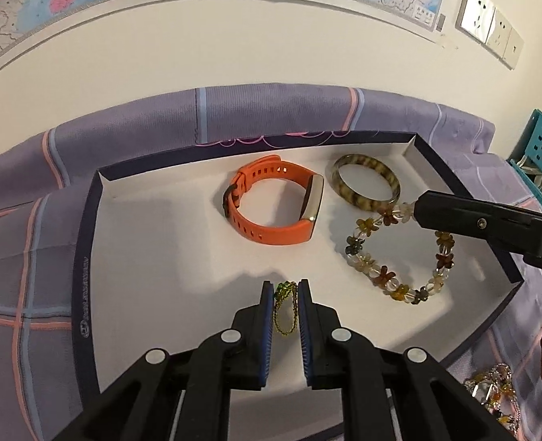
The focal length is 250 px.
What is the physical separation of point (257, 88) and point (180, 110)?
7.7cm

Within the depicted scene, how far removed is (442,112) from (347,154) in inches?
9.35

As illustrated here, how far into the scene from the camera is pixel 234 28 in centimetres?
17.2

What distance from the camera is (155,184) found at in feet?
0.552

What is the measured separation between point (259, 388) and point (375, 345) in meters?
0.085

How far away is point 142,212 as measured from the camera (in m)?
0.159

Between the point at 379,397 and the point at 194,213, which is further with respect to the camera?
the point at 194,213

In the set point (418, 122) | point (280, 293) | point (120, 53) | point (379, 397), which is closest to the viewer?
point (379, 397)

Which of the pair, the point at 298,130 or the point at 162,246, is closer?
the point at 162,246

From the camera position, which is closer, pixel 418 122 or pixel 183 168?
pixel 183 168

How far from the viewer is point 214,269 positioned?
0.461 ft

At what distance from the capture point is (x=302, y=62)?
0.216 meters

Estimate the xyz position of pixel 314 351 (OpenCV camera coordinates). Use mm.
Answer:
(14, 43, 72)

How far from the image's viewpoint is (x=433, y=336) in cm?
12.1

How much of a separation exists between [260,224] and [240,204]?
0.070 ft

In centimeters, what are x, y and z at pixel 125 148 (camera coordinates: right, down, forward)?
(-13.9, -6.8, 19.9)

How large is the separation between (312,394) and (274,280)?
0.068m

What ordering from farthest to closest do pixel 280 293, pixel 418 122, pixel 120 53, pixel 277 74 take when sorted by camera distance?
pixel 418 122 → pixel 277 74 → pixel 120 53 → pixel 280 293

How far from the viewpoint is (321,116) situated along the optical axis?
9.58 inches

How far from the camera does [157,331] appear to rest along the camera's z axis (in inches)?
4.50

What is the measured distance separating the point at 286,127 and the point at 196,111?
92 mm

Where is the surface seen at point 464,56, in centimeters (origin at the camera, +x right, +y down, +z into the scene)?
(29.4, -25.8, 22.8)

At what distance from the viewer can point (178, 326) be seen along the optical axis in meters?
0.118
